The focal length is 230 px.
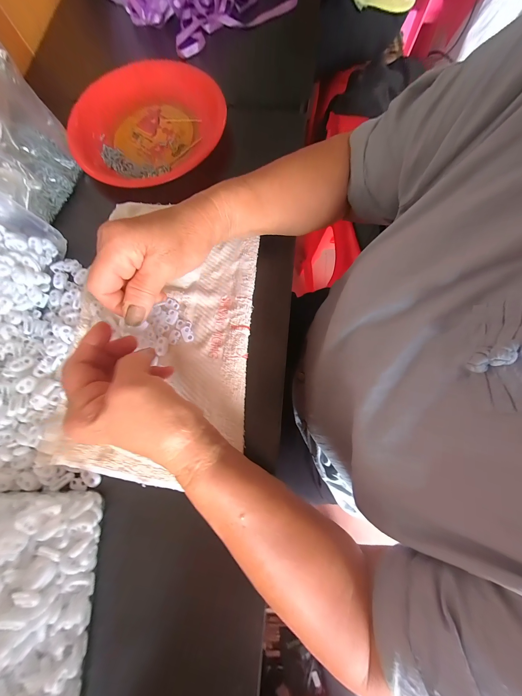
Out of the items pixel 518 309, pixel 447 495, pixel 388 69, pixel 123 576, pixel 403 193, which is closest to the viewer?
pixel 518 309

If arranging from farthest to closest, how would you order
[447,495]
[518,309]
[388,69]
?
[388,69]
[447,495]
[518,309]

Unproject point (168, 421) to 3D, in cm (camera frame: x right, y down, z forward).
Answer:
(-6.6, 5.2, 16.7)

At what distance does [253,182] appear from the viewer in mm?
229

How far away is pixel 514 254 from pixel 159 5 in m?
0.667

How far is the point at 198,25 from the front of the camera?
0.400 metres

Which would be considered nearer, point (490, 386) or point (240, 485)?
point (490, 386)

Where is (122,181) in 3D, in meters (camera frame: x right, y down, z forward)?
(-0.192, -0.232, 0.325)

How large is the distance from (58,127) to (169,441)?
471 millimetres

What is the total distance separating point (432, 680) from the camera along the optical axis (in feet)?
0.488

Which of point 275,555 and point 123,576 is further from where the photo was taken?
point 123,576

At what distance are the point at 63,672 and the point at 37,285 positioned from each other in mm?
383

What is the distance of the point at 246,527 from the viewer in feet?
0.584

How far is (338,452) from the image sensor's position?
31.4 centimetres

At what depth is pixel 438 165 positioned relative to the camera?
188 millimetres

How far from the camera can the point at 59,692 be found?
0.643ft

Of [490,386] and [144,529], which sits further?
[144,529]

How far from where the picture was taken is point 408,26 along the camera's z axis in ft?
3.351

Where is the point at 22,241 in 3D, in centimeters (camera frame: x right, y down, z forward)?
(-29.8, -13.3, 29.2)

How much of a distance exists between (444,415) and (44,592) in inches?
14.38

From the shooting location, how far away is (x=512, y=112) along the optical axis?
0.145 metres

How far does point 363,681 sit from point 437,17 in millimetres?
2048

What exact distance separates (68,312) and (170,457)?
9.57 inches
